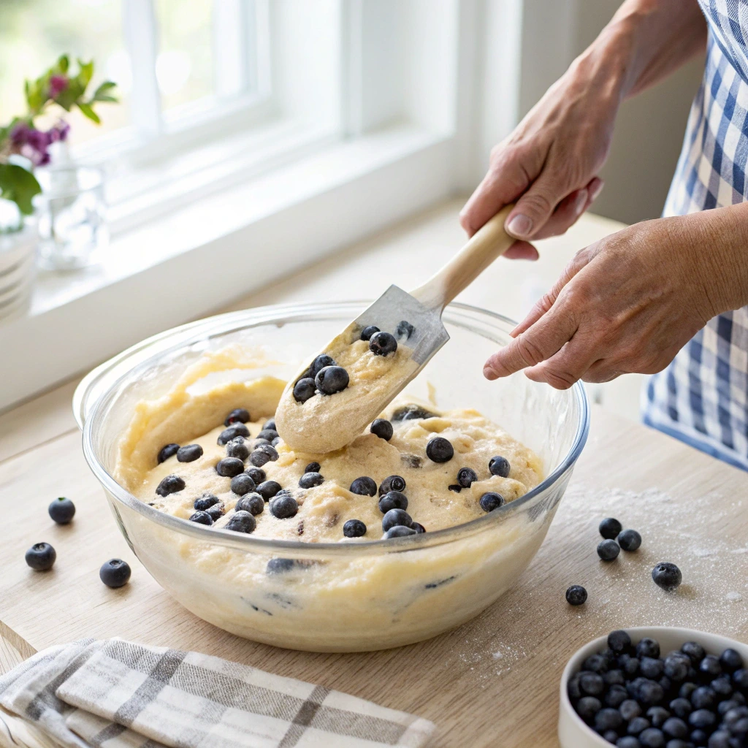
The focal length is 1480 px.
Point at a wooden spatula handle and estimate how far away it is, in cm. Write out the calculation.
Position in the image: (467, 263)
Edges: (424, 305), (513, 207)
Span in pixels = sqrt((513 - 424)^2 + (305 - 207)^2) = 132 px
Actual span ≈ 8.2 cm
Depth = focal length * actual span / span in pixels = 1480 * 8.2 / 132 = 91.9 cm
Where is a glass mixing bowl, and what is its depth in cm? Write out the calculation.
Position in the image: (335, 571)
Edges: (96, 474), (556, 508)
Span in pixels = sqrt((556 - 96)^2 + (508 - 474)^2) = 461 px
Actual span ≈ 24.8 cm
Depth = focal length * actual span / span in pixels = 1480 * 24.8 / 461 = 79.6 cm
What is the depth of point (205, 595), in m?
0.796
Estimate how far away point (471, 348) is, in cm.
99.2
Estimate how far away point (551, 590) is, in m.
0.858
